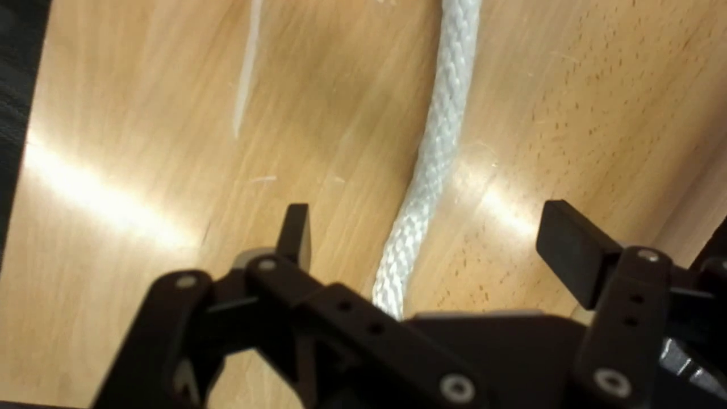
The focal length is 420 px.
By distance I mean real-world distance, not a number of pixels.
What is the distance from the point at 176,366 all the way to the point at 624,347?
82 mm

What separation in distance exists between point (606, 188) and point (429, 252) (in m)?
0.11

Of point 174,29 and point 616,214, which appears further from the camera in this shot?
point 616,214

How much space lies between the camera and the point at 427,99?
0.639ft

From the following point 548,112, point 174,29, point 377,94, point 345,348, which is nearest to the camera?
point 345,348

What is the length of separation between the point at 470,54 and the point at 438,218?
0.268 ft

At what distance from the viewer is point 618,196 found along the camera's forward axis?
243mm

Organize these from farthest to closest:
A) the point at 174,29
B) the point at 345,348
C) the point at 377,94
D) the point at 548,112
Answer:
the point at 548,112 → the point at 377,94 → the point at 174,29 → the point at 345,348

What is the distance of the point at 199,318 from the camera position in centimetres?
9.7

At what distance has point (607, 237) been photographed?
0.412ft

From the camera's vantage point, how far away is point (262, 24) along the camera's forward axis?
169 millimetres

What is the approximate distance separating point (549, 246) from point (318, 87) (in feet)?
0.37

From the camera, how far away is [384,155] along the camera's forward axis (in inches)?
7.87

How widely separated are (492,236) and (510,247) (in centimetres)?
1.5

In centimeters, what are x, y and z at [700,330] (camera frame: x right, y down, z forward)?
(8.6, 3.2, 10.8)

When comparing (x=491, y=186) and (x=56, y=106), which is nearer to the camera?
(x=56, y=106)

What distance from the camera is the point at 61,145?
0.17 metres

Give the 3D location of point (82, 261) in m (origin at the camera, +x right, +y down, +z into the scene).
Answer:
(-0.127, 0.024, 0.187)

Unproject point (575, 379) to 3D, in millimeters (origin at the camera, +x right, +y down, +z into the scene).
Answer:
(34, 28, 68)

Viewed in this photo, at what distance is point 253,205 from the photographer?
0.638 feet

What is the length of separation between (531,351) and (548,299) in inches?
7.76

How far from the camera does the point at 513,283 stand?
0.817 feet

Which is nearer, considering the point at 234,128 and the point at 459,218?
the point at 234,128
